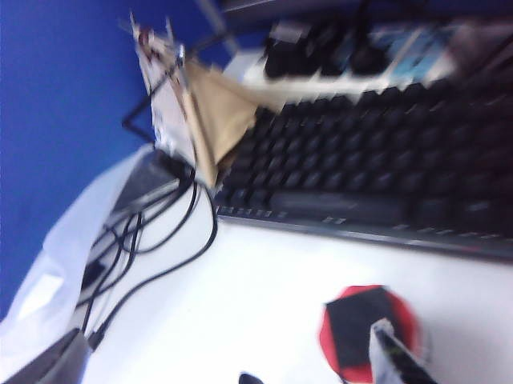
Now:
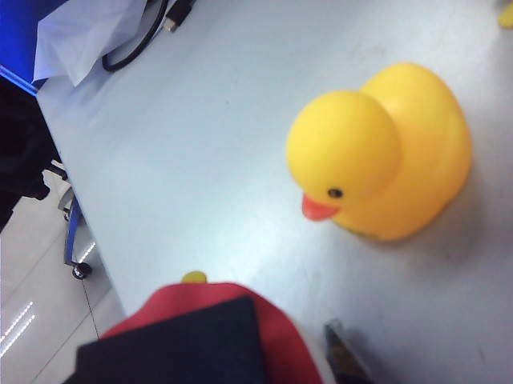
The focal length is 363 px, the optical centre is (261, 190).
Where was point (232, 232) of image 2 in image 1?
out of view
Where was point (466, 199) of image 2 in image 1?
out of view
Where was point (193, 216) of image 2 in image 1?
out of view
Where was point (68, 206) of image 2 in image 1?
out of view
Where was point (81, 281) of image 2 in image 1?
out of view
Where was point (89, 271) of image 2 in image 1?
out of view
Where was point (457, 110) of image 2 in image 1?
out of view
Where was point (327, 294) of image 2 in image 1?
out of view
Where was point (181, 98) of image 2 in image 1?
out of view
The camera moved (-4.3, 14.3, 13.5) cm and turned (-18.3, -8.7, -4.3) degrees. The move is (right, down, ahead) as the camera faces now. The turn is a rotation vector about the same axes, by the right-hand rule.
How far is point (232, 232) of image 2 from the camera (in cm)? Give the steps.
In image 1: out of view, so can't triangulate
Depth by eye ≈ 14.7 cm
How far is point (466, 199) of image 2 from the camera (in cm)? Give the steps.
In image 1: out of view, so can't triangulate
Depth by eye ≈ 10.2 cm
